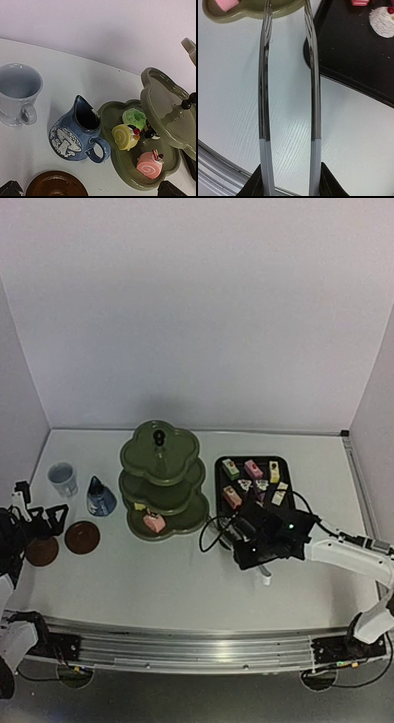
whats the distance gripper tips -> the stand at pixel column 166, row 111
Use inches. Round it. Approximately 10 inches.
